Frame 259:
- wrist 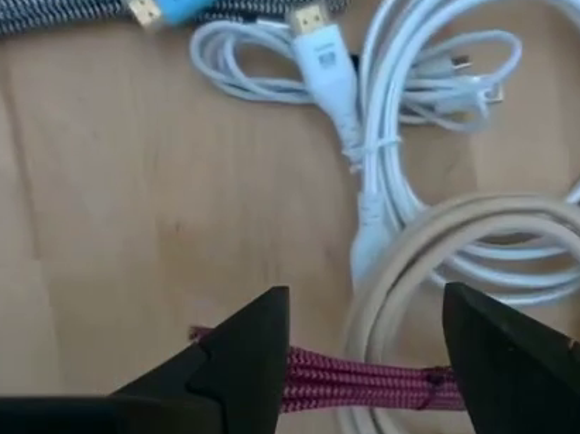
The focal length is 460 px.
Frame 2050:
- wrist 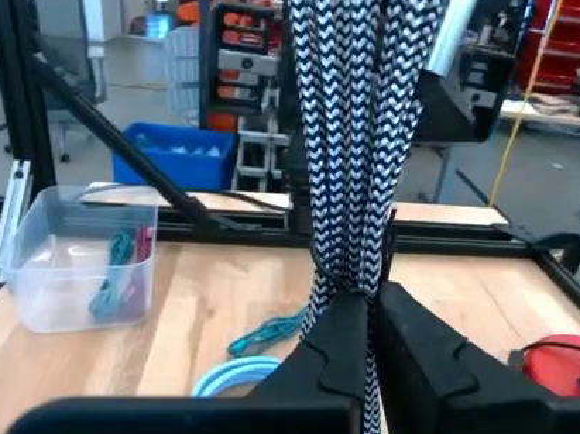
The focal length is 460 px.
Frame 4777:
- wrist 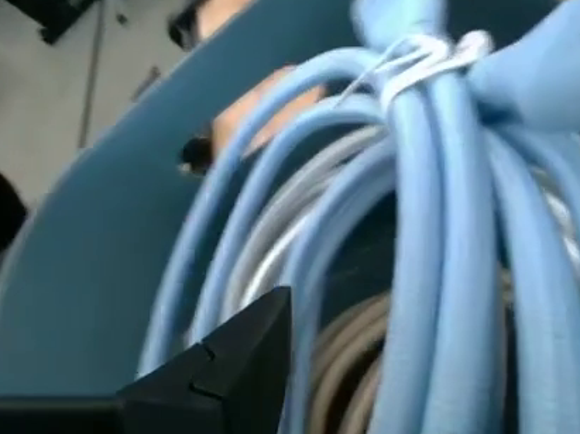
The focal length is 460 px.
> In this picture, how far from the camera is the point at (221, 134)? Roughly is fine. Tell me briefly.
The point at (221, 134) sits 34cm from the camera.
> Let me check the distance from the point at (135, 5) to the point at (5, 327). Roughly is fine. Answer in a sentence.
The real-world distance between the point at (135, 5) and the point at (5, 327) is approximately 54cm.
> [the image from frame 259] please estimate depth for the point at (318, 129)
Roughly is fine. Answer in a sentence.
The distance between the lens and the point at (318, 129) is 19cm.
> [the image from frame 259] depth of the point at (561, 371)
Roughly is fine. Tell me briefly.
Measured from the camera, the point at (561, 371) is 6cm away.
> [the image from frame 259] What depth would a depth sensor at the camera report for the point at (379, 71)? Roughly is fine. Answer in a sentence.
The range from the camera to the point at (379, 71) is 16cm.
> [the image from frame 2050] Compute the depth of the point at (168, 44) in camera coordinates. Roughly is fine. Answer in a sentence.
The point at (168, 44) has a depth from the camera of 280cm.
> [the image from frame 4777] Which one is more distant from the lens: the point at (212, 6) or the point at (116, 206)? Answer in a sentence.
Between the point at (212, 6) and the point at (116, 206), the greater distance from the camera belongs to the point at (212, 6).
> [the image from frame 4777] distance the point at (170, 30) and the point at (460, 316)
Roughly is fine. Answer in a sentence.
The distance from the point at (170, 30) to the point at (460, 316) is 48cm.
